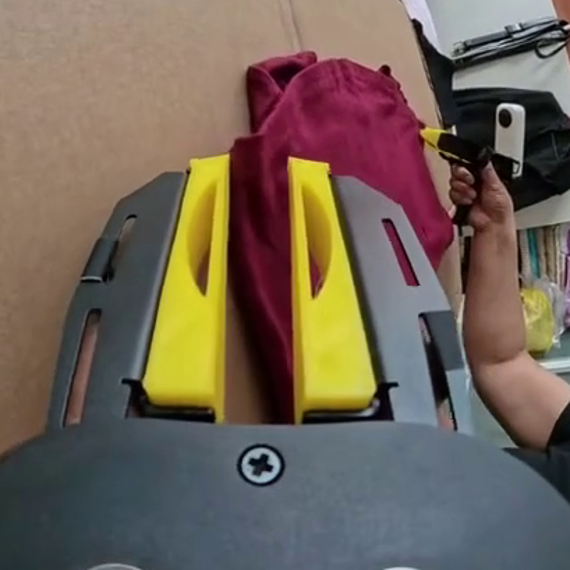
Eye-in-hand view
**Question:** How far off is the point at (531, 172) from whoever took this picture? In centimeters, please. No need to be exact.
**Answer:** Roughly 231 centimeters from the viewpoint.

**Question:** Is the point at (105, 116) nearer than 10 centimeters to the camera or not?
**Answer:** Nope.

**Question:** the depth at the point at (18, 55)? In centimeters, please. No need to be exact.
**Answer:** It's about 14 centimeters away.

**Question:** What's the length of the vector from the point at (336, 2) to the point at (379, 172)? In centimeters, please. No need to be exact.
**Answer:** approx 28 centimeters

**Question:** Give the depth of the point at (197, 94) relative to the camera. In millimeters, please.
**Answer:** The depth is 244 millimeters.

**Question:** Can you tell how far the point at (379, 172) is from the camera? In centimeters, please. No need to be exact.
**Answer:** Somewhere near 53 centimeters.

